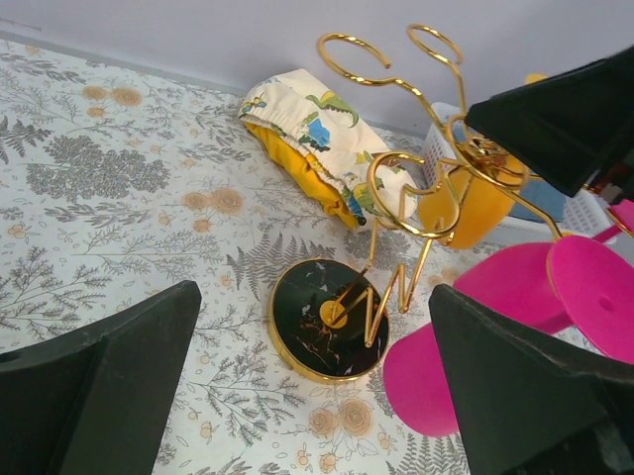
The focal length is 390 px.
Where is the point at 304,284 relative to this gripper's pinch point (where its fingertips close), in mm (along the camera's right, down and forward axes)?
(-14, 32, 320)

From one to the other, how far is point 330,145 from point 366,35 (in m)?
0.21

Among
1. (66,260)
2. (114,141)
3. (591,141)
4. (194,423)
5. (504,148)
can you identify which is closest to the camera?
(591,141)

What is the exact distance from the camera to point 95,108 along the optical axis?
0.52 m

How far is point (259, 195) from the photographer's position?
1.788ft

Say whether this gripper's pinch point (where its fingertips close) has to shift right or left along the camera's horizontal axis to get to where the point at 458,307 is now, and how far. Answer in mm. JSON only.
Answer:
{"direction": "right", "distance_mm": 48}

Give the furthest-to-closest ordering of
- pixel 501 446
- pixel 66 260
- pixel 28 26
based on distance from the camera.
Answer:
pixel 28 26
pixel 66 260
pixel 501 446

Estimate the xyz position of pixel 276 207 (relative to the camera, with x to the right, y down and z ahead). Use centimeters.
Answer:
(-6.0, -5.0, 54.6)

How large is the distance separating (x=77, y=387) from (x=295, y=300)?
0.38 m

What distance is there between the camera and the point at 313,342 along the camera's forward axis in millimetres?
431

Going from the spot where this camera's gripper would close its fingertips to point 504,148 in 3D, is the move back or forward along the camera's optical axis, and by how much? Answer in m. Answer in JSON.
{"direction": "forward", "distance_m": 0.080}

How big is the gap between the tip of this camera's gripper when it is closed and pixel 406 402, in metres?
0.17

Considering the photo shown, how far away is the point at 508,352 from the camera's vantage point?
0.293ft

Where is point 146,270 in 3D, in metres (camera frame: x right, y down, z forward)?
(-0.190, 0.030, 0.421)

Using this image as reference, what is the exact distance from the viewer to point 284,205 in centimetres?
55.4

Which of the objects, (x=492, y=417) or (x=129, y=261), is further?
(x=129, y=261)

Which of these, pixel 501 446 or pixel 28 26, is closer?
pixel 501 446

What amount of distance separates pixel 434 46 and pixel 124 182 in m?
0.55

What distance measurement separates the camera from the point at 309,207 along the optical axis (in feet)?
1.87

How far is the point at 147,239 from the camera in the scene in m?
0.44

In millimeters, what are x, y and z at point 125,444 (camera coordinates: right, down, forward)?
(-49, 51, 95)

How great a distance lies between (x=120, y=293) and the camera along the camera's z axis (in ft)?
1.30

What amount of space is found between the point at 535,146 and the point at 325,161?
14.70 inches

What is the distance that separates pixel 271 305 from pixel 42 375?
37.3cm

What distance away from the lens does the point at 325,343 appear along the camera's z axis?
43.6 cm

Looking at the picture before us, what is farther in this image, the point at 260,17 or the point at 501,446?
the point at 260,17

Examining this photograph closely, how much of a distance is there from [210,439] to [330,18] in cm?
60.2
